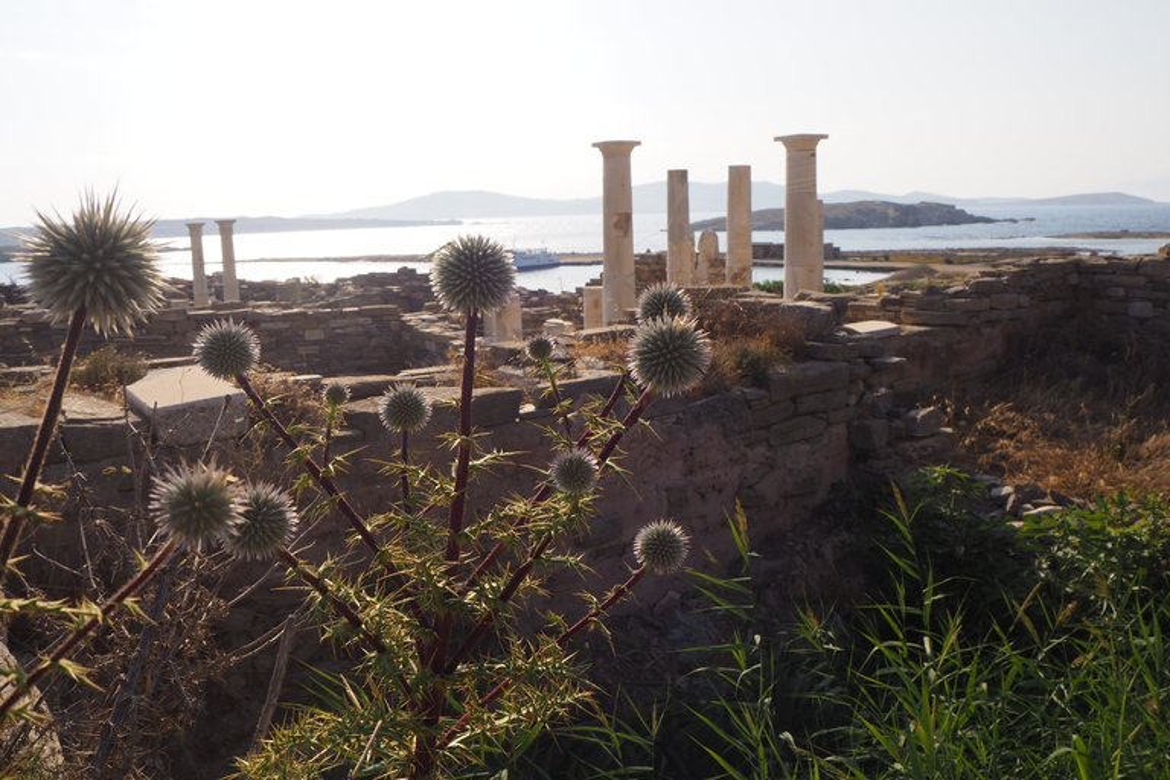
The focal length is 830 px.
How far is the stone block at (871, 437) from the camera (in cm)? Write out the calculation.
Opposite edges: (848, 435), (889, 435)
Actual span ≈ 34.1 cm
Span in pixels = 889 - 848 = 41 px
Depth = focal length * actual span / span in pixels = 830 * 34.1 / 41 = 690.3 cm
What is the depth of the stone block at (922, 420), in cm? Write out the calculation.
Opposite edges: (903, 421), (945, 421)
Actual span ≈ 35.7 cm
Span in pixels = 945 - 903 = 42 px
Depth = focal length * actual span / span in pixels = 830 * 35.7 / 42 = 705.5 cm
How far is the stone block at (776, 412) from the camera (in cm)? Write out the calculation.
Opposite edges: (752, 422), (794, 405)
Actual span ≈ 34.7 cm
Span in pixels = sqrt((794 - 752)^2 + (422 - 405)^2) = 45 px
Depth = focal length * actual span / span in pixels = 830 * 34.7 / 45 = 640.0 cm
